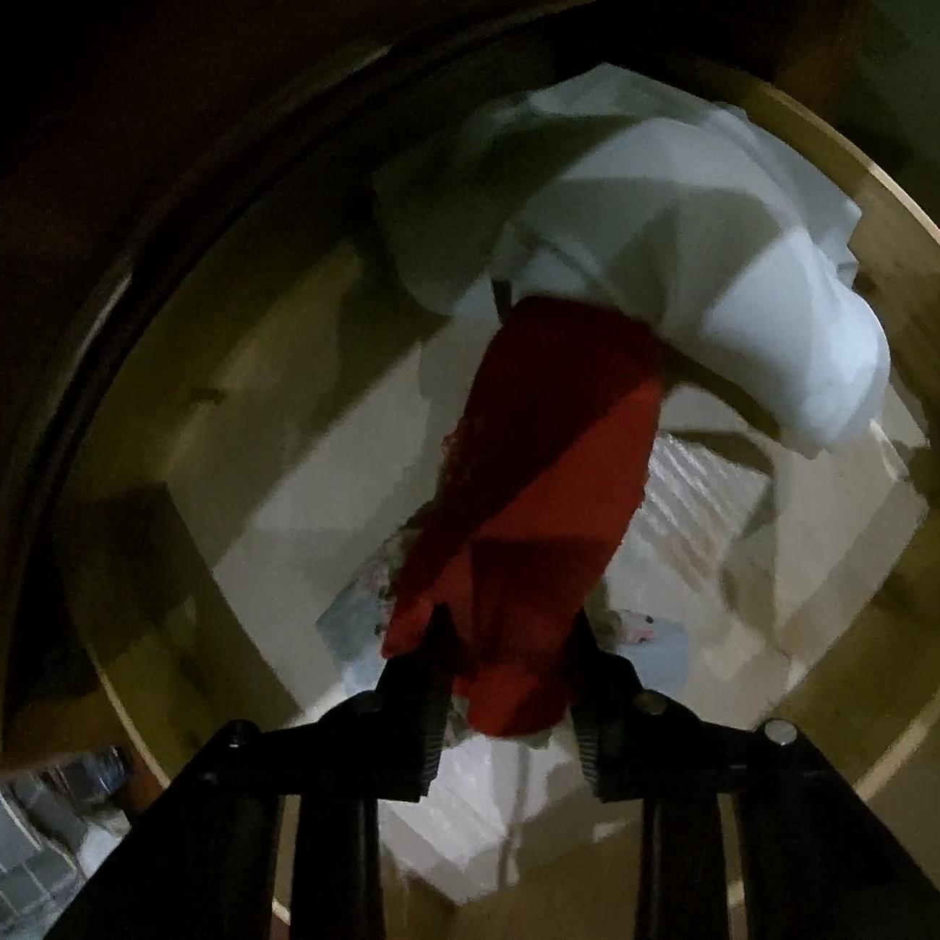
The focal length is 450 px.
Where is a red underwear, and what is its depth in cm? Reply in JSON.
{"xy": [552, 492], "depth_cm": 10.4}
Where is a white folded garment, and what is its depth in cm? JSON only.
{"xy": [695, 273], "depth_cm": 9.3}
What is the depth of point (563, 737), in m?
0.149
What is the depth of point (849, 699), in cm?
10.7
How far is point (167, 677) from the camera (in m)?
0.133
